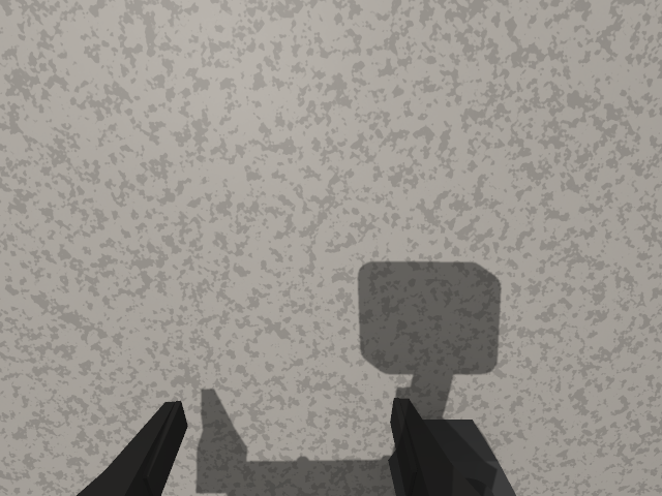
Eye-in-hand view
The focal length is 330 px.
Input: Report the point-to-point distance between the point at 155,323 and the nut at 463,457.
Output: They're about 12.1 cm apart.
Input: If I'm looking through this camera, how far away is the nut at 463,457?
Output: The nut at 463,457 sits about 11.4 cm away.
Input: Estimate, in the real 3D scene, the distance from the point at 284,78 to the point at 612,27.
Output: 10.7 cm or so.
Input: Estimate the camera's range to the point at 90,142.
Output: 11.0 cm from the camera.
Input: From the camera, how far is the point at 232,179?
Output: It's about 11.3 cm away.
